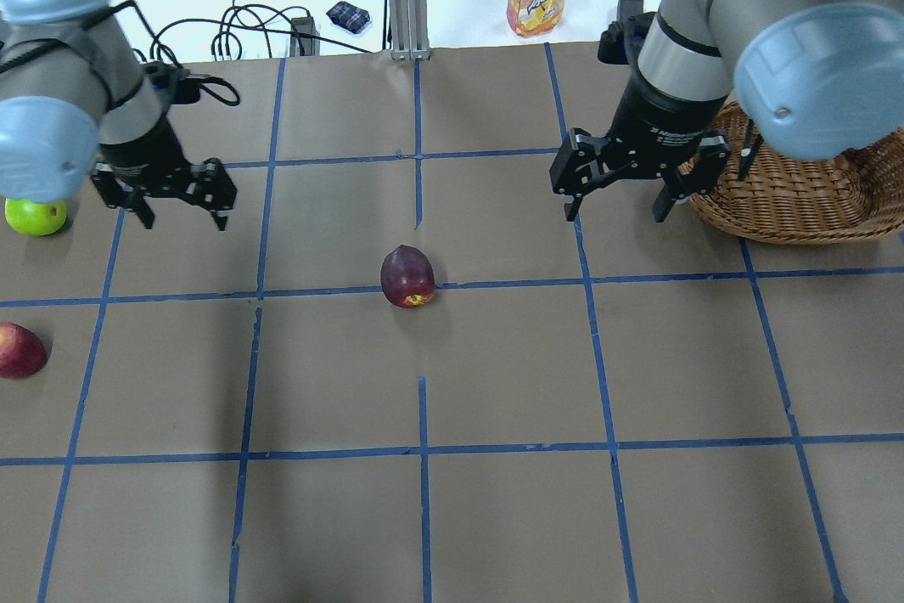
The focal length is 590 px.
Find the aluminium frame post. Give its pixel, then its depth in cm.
(407, 10), 97.3 cm
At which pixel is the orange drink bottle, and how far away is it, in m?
(529, 14), 1.144 m
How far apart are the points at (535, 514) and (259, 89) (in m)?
0.835
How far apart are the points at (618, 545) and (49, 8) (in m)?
0.789
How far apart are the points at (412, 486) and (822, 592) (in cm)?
49.7
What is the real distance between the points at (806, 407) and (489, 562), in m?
0.467
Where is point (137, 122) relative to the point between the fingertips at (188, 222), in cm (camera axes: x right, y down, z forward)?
1.8, -7.1, -17.4
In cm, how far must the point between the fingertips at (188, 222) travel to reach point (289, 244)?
22.3
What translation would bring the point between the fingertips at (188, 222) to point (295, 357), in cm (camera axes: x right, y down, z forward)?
10.8, 17.8, 12.4
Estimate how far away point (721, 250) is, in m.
0.878
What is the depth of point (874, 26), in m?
0.278
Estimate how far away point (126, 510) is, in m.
0.773
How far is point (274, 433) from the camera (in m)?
0.805
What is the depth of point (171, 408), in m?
0.829
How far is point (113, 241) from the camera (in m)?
0.945
